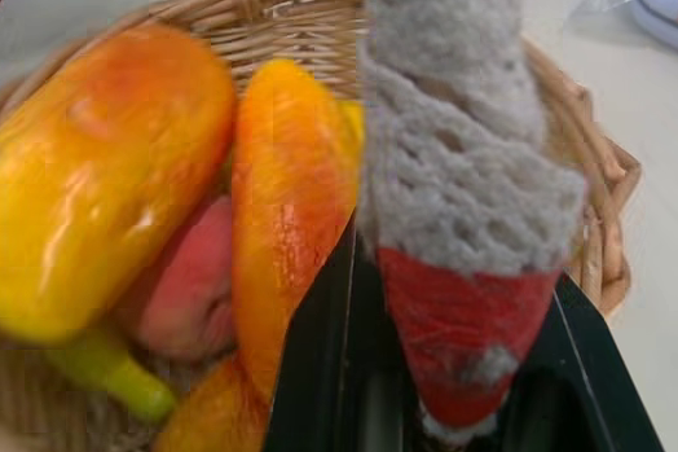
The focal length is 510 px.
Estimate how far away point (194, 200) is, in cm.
15.2
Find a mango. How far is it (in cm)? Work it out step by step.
Position in the image: (110, 156)
Opposite edges: (19, 109), (163, 244)
Apparent span = √((163 − 19)² + (244 − 109)²) = 197 px
Physical span ≈ 5.4 cm
Depth = focal length × physical span / apparent span = 510 × 5.4 / 197 = 14.0 cm
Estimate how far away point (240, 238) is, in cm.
13.4
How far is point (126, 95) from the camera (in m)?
0.147
